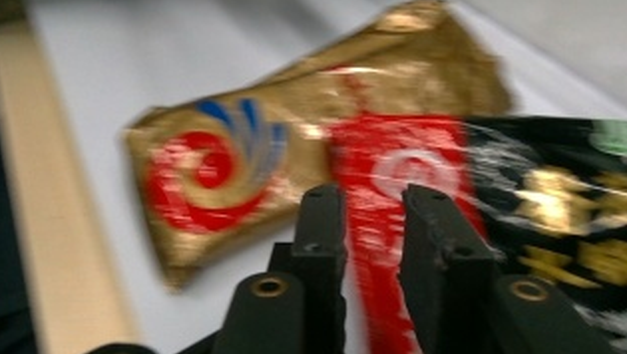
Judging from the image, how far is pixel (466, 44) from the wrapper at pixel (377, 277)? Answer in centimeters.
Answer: Just about 13.7cm.
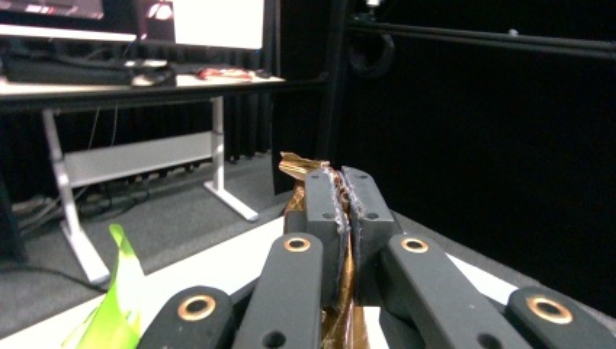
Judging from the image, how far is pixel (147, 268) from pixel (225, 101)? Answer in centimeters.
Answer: Just about 122.9cm.
